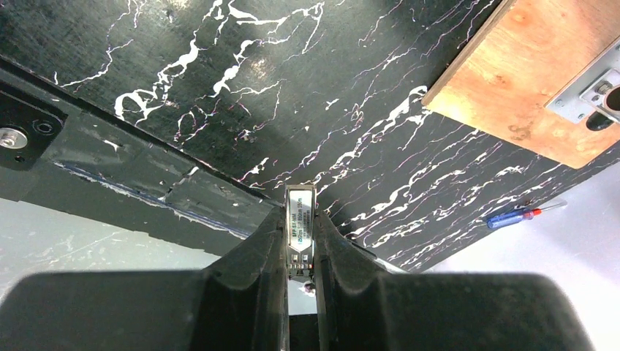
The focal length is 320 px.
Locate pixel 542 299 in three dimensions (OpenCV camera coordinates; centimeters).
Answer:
(2.5, 1.2, 3.2)

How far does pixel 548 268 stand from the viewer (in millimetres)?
644

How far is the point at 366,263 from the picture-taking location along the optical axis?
0.09 meters

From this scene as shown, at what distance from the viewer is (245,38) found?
23.9cm

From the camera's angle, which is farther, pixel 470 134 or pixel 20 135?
pixel 470 134

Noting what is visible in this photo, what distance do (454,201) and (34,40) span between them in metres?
0.57

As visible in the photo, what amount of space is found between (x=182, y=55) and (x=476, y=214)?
1.930ft

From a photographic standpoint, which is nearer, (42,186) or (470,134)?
(42,186)

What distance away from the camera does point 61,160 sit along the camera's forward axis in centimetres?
27.1

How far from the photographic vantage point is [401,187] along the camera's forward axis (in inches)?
18.03

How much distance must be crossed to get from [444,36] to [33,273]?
20.15 inches

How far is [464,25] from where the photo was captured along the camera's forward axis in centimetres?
28.8

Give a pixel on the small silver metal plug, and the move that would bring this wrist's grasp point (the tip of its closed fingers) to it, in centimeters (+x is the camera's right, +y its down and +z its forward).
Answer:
(300, 215), offset (0.1, -0.1, -0.7)

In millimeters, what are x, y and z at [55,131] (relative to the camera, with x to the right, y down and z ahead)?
(-199, -37, 250)

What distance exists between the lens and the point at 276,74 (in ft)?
0.88

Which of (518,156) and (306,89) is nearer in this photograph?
(306,89)

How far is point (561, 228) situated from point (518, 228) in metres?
0.08

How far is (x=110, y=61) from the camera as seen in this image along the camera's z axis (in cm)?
22.3
